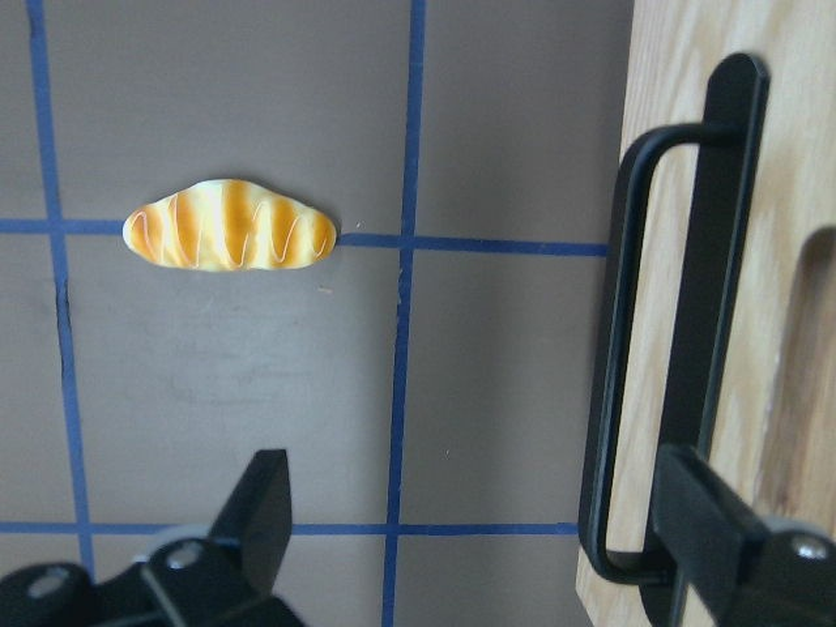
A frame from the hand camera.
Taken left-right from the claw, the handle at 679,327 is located 0.085m to the right.
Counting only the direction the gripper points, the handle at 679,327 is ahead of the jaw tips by 0.086m.
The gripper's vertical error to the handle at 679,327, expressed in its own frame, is 0.016m up.
